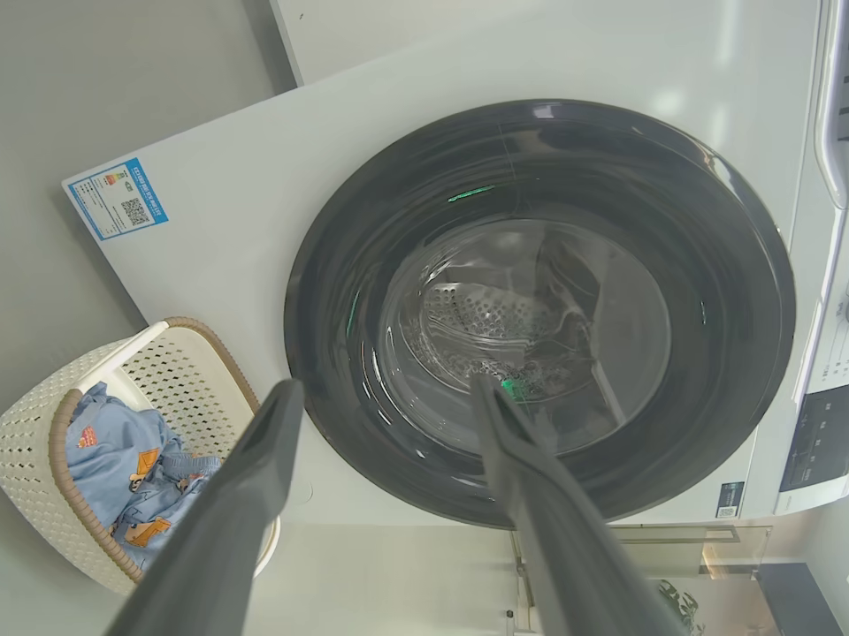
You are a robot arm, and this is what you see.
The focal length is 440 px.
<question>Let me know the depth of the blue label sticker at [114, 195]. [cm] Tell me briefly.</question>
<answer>Close to 44.5 centimeters.</answer>
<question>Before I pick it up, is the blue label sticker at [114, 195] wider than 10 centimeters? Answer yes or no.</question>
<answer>No.</answer>
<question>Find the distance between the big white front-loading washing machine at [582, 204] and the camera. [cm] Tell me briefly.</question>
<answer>It's roughly 37.2 centimeters from the lens.</answer>
